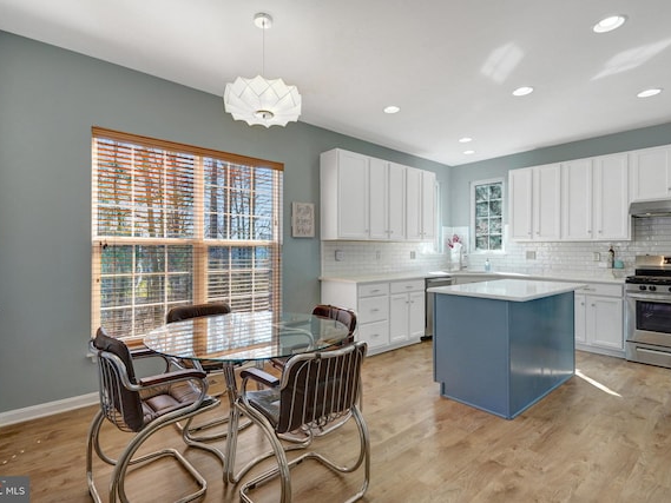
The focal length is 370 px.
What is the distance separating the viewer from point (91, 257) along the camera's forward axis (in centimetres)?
286

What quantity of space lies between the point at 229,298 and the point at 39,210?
5.60ft

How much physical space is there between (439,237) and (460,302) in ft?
11.4

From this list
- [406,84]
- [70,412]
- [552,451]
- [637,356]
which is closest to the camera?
[552,451]

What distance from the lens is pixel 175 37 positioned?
102 inches

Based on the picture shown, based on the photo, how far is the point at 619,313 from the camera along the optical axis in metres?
4.25

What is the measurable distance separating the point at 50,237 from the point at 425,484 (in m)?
3.03

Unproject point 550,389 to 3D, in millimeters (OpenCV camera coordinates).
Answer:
(1888, 1216, 3290)

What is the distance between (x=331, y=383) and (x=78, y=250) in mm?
2347

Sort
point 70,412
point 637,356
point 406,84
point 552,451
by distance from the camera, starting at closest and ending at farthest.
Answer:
point 552,451 < point 70,412 < point 406,84 < point 637,356

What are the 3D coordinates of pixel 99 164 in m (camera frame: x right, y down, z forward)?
(-1.91, -0.71, 2.92)

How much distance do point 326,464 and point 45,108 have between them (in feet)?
10.4

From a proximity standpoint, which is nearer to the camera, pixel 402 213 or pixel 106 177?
pixel 106 177

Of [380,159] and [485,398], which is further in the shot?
[380,159]

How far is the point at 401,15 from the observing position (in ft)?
7.84

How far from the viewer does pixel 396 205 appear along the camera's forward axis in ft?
16.4

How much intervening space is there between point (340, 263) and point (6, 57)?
3567mm

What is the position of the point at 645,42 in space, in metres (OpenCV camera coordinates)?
(2.24, -1.51, 2.72)

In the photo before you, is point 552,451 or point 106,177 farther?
point 106,177

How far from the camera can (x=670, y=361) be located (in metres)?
3.91

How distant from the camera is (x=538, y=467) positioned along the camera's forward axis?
2158mm

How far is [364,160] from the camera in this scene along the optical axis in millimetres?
4563

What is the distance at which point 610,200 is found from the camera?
458 centimetres
